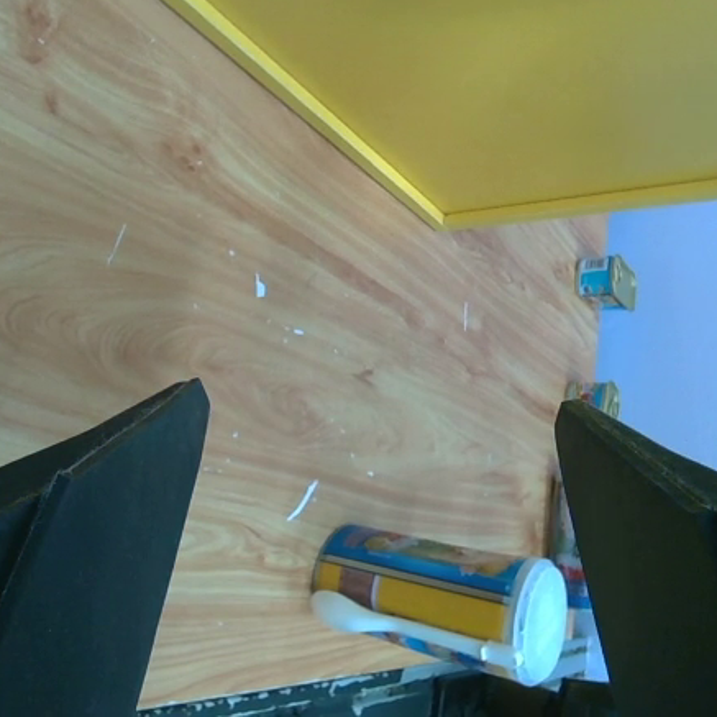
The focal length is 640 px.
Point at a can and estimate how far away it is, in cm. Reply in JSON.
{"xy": [473, 593], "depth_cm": 34.5}
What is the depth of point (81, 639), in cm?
9.0
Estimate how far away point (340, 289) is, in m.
0.44
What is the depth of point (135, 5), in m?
0.31
